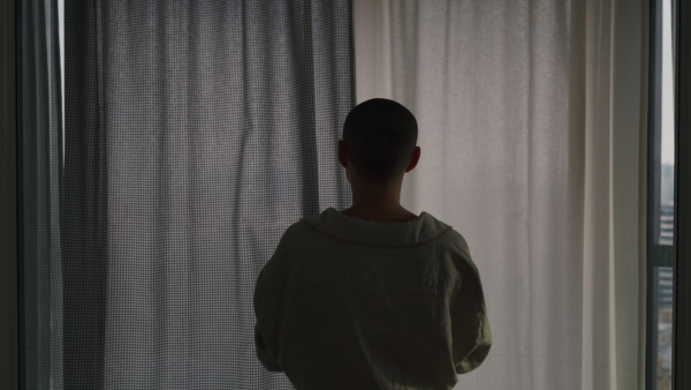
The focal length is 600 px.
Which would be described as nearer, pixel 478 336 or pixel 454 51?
pixel 478 336

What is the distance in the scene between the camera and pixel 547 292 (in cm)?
182

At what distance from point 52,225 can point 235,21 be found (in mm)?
771

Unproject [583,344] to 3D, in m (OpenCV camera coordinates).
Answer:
(0.72, 0.45, 1.83)

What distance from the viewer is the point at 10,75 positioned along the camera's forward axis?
1512mm

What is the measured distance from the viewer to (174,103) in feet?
5.65

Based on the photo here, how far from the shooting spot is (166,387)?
1.71 m

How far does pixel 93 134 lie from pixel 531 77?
1.28 meters

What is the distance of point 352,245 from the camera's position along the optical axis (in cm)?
102

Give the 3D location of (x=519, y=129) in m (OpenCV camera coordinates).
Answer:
(0.53, -0.20, 1.83)

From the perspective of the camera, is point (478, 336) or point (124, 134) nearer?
point (478, 336)

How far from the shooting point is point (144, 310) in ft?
5.58

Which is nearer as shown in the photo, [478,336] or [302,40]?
[478,336]

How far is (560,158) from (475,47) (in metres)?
0.42

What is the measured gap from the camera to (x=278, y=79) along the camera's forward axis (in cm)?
173

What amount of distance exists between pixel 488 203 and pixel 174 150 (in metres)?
0.94

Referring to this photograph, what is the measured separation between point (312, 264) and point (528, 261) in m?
1.01

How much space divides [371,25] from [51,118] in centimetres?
97

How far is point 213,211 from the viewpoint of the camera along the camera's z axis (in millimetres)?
1719

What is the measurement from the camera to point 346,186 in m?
1.71

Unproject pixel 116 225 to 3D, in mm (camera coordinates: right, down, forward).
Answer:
(-642, 86, 1698)
